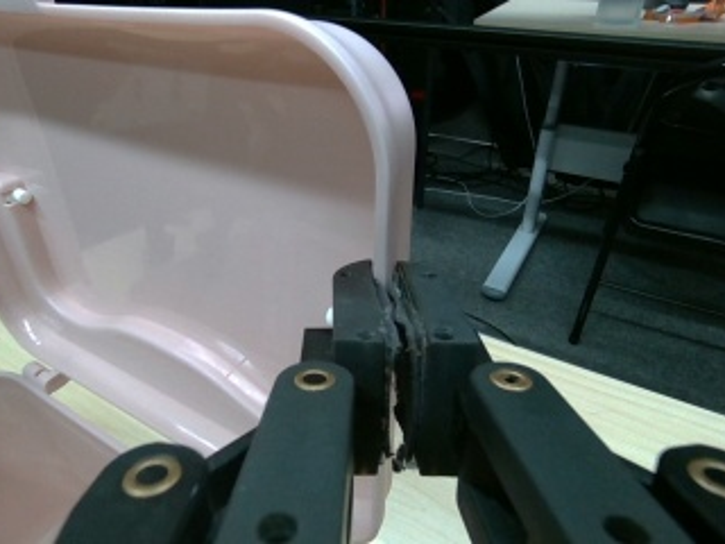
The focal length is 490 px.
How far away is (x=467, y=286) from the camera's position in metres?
1.483

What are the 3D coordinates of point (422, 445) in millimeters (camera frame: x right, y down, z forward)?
(10, 28, 80)

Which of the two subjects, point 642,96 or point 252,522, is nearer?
point 252,522

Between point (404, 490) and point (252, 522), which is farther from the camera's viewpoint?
point (404, 490)

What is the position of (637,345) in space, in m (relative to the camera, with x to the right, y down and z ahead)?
(0.703, 0.188, 1.285)

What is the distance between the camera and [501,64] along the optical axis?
1.736m

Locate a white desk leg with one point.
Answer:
(529, 214)

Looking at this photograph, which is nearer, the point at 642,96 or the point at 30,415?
the point at 30,415

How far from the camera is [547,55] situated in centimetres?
88.7

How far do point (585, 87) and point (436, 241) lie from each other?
0.631 meters

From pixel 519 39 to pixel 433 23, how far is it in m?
0.178

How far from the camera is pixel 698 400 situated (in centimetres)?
114.7

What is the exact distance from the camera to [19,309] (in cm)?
24.5

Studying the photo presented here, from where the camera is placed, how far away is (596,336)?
4.303 feet

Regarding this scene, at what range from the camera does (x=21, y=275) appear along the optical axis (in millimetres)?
239

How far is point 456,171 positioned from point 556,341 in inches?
39.70

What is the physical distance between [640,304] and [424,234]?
681 mm

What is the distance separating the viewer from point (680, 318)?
136.4cm
